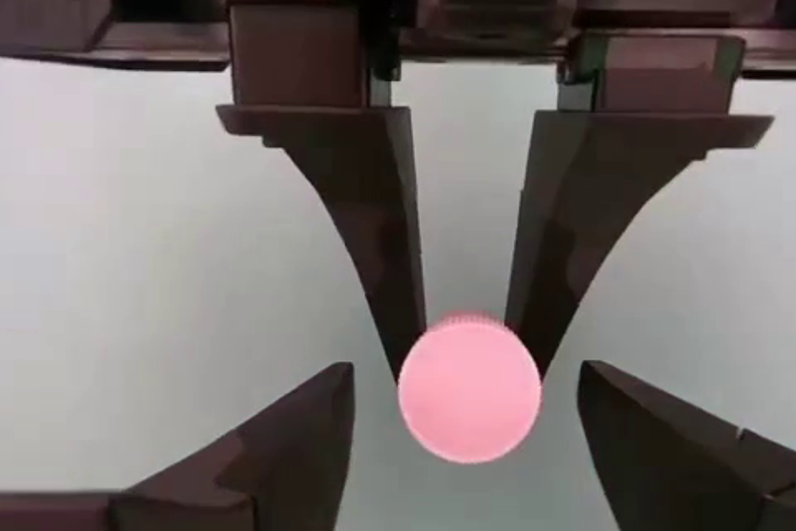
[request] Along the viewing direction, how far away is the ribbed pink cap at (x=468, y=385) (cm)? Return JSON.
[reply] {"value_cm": 10.2}
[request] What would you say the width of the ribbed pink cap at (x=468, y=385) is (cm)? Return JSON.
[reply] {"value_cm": 2.7}
